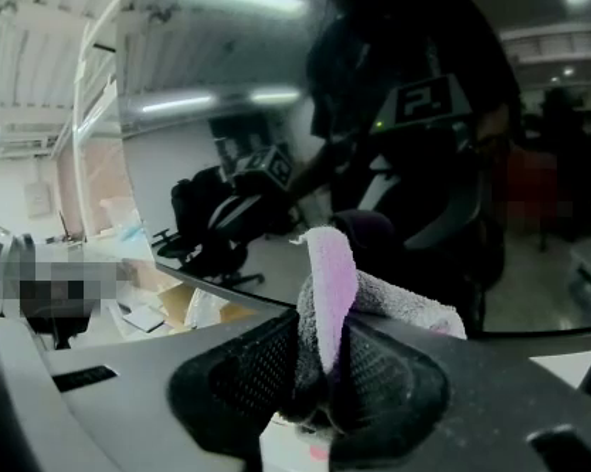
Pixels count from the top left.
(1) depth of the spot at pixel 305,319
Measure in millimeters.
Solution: 96 millimeters
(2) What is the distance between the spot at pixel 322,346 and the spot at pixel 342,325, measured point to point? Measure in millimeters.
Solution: 13 millimeters
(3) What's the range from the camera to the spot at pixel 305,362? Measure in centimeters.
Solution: 9.8 centimeters
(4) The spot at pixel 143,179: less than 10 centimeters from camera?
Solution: no
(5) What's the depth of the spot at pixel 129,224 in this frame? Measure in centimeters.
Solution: 50.3 centimeters
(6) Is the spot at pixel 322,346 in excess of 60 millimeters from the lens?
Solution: yes
